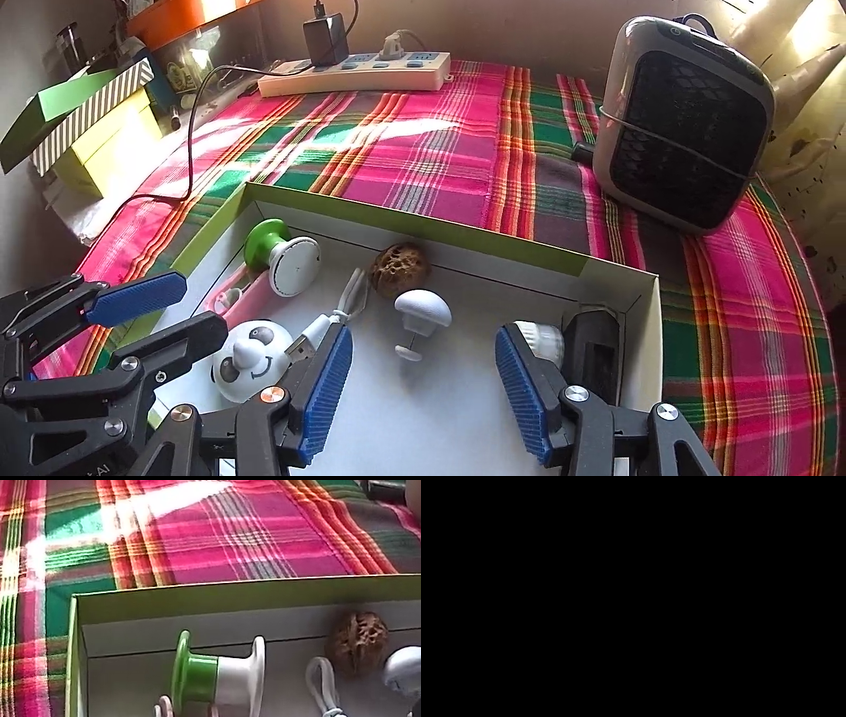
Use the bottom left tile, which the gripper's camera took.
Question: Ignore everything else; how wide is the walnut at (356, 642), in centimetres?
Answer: About 2.7 cm.

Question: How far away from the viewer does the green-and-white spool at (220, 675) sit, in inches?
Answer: About 6.5 in.

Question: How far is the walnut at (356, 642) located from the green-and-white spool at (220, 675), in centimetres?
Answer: About 6.0 cm.

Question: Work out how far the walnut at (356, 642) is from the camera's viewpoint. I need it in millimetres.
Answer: About 186 mm.

